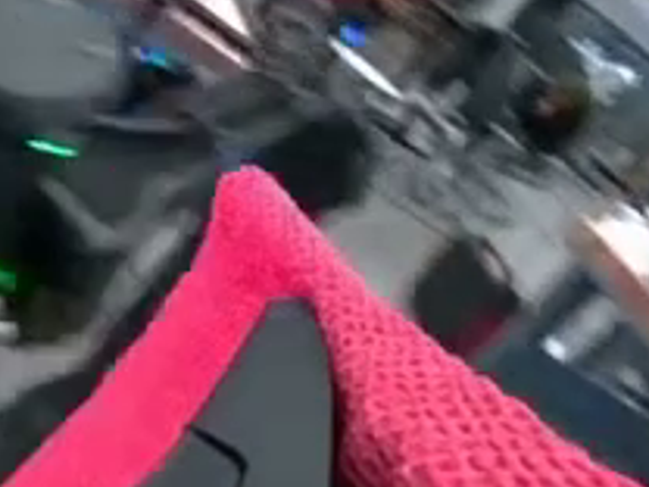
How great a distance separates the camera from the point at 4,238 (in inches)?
10.94

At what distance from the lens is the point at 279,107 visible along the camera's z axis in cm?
46.7

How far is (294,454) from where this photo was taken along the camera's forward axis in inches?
2.83

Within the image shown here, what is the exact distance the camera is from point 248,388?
0.267ft

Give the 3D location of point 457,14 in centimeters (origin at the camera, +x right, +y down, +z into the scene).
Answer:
(67.5, -119.6, 531.1)

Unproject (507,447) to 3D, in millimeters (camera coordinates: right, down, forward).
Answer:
(12, 14, 73)

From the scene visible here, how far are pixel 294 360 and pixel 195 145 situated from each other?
13.28 inches

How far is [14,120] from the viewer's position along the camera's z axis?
0.817 ft

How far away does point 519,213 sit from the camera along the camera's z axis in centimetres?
522.0

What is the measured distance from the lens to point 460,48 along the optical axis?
5.347m

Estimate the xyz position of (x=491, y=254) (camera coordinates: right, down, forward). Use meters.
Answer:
(0.642, 0.036, 4.102)

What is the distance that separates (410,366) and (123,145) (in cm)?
32.0

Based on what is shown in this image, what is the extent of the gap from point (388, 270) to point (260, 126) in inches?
150.90

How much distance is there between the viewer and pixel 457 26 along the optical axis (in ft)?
17.474

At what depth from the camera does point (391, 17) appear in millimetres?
5302

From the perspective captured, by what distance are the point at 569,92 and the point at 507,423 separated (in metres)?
5.347

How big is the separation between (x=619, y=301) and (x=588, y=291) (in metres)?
0.145

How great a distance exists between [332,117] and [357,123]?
2.2cm
